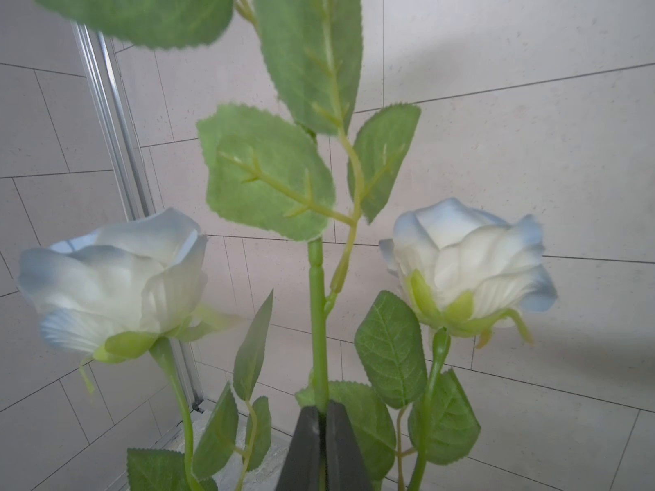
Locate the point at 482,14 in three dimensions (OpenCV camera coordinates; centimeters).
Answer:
(11.5, -15.9, 21.2)

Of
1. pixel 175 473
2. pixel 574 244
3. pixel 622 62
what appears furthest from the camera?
pixel 574 244

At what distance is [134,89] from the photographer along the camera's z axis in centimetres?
40.0

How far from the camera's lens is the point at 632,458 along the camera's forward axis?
9.99 inches

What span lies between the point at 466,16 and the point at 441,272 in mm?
206

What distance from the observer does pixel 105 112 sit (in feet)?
1.34

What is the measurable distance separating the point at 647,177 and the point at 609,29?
97 mm

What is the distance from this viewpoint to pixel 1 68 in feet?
1.06

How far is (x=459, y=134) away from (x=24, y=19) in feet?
1.70

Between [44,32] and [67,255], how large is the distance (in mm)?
449

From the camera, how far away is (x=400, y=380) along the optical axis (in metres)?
0.12

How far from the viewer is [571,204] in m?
0.22

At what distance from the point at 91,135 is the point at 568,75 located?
1.838 feet

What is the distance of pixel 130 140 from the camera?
42.8 cm

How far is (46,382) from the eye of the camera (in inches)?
15.25

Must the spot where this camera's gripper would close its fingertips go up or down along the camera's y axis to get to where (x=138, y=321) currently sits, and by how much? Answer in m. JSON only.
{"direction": "up", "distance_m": 0.024}

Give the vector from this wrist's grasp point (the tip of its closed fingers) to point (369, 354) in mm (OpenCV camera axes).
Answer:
(20, -7, 32)

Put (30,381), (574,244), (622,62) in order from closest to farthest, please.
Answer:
(622,62) → (574,244) → (30,381)

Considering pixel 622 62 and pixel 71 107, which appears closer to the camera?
pixel 622 62

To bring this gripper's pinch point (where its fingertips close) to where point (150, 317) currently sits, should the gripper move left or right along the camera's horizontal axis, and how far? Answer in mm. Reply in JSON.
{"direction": "left", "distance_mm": 73}

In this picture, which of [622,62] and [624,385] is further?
[624,385]

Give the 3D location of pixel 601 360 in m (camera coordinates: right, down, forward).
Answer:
(0.242, 0.095, 0.244)

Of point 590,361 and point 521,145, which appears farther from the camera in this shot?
point 590,361

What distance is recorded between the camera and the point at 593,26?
190 millimetres

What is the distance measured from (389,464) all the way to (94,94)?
0.55 meters

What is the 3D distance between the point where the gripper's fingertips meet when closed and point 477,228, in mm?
89

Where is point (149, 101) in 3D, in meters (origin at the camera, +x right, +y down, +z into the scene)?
(-0.254, -0.191, 0.395)
